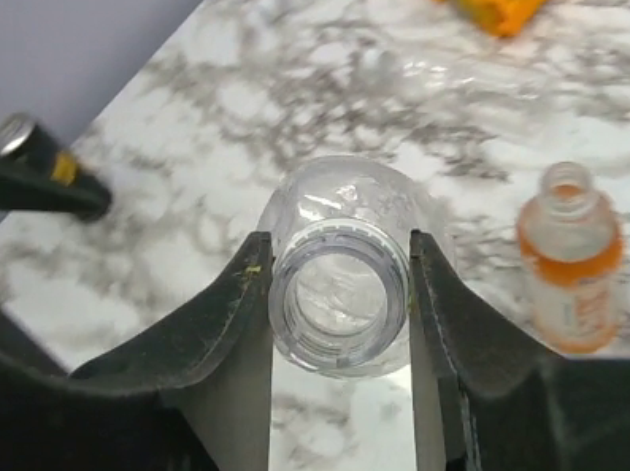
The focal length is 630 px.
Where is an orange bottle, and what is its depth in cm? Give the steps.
Position in the image: (567, 227)
Edge pixels: (526, 266), (623, 248)
Span in pixels = sqrt((623 - 526)**2 + (266 - 248)**2) = 99 px
True span ~ 5.6 cm
Depth = focal length * true span / span in pixels = 630 * 5.6 / 99 = 35.6 cm
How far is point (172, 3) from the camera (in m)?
0.91
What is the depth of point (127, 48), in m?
0.88
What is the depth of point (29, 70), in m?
0.78
